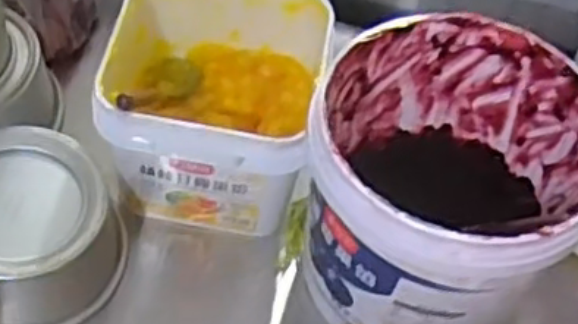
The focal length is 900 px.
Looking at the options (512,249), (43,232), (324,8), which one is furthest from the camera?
(324,8)

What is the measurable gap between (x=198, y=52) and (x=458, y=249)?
0.34 meters

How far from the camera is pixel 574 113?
645 mm

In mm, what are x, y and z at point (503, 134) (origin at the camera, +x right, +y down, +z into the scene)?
(168, -22, 717)

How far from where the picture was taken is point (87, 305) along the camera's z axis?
69.6cm

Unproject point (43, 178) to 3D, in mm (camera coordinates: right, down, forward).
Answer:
(-187, 12, 673)

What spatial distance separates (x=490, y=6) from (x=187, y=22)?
0.29 metres

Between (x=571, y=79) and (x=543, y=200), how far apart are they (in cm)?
10.0

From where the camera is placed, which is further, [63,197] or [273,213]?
[273,213]

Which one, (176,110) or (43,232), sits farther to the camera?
(176,110)

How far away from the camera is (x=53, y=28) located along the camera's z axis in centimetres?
79.5

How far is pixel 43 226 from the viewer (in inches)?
25.53

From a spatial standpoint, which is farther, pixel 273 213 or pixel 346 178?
pixel 273 213

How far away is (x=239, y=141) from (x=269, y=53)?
6.00 inches

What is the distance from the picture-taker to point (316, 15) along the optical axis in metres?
0.73

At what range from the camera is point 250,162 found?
0.66 m

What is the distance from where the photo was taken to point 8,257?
0.63m

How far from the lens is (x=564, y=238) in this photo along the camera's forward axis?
545mm

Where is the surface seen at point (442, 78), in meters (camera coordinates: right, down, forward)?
(0.118, -0.064, 0.702)

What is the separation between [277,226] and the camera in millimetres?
738

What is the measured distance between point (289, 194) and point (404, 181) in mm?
130

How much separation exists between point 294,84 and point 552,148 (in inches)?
8.68

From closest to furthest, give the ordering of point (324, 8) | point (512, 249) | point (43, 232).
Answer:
point (512, 249), point (43, 232), point (324, 8)
